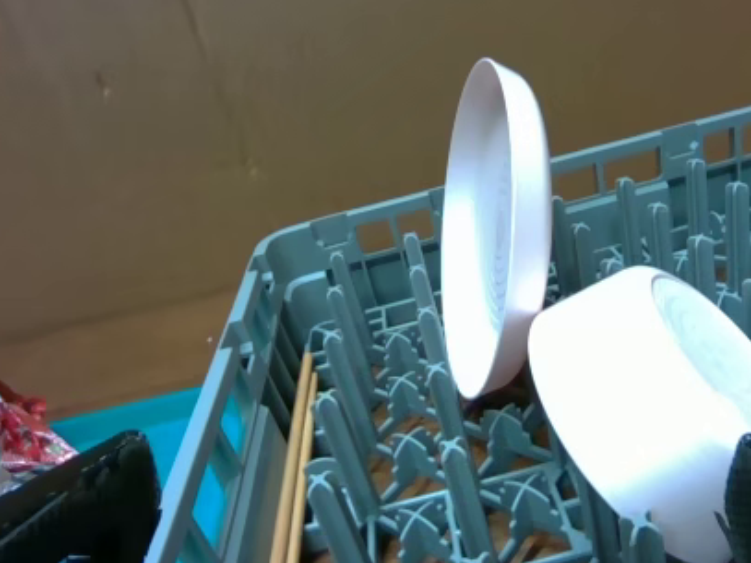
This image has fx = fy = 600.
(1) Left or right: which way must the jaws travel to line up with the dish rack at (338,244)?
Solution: left
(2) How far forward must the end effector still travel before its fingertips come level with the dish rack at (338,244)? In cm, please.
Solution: 34.9
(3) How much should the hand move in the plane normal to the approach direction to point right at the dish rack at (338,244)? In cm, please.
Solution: left: 8.0, down: 12.0
